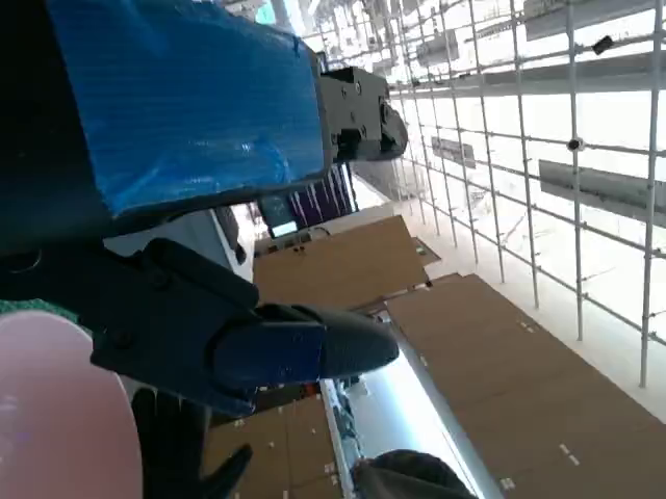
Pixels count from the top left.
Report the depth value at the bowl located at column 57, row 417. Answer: 11.3 inches
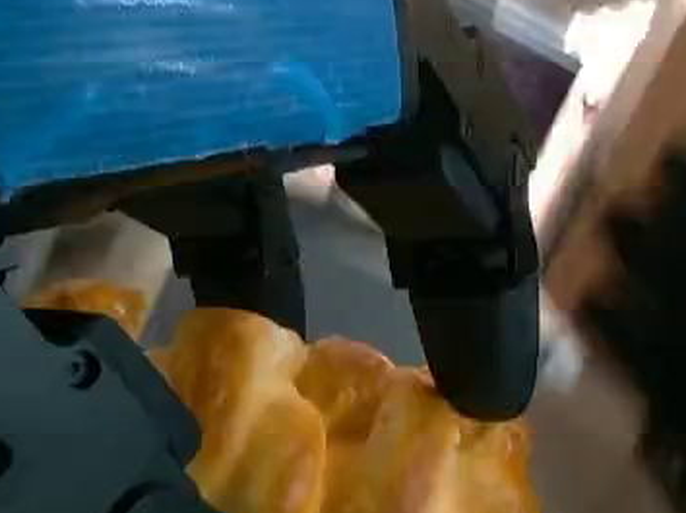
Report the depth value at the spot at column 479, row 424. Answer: 5.1 inches
